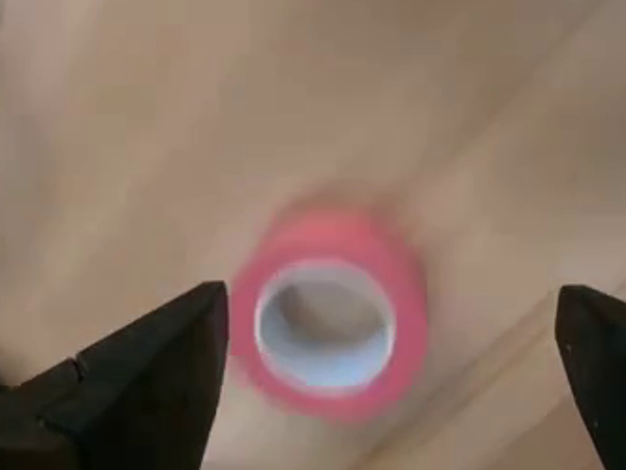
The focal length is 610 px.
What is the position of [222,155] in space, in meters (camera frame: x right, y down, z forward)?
(-0.029, -0.026, 0.200)

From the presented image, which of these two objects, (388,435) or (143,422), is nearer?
(143,422)

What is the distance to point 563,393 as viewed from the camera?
20.4cm

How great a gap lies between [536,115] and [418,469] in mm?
133

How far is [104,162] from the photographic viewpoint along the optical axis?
209mm

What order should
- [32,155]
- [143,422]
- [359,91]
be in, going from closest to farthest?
[143,422] → [359,91] → [32,155]

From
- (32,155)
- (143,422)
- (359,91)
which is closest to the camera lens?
(143,422)

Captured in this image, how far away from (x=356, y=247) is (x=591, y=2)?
0.098 meters

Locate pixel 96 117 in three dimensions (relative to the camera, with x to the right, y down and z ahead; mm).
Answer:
(-72, -39, 204)

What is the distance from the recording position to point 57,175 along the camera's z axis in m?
0.214

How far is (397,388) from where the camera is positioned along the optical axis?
0.191 meters

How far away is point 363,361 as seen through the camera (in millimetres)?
202

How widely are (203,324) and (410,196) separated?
11.3cm

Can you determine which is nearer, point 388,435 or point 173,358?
point 173,358

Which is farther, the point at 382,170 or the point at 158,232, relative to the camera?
the point at 158,232

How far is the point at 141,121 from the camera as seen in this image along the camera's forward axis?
0.662 feet

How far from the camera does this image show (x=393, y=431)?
0.723 ft

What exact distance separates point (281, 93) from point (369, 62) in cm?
2.9

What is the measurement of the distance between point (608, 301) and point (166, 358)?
6.7cm

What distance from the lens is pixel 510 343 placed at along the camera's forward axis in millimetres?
202

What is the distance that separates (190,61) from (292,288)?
8.2cm

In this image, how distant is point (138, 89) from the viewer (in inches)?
7.82

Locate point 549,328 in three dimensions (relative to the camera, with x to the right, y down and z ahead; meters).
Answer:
(0.078, 0.031, 0.198)
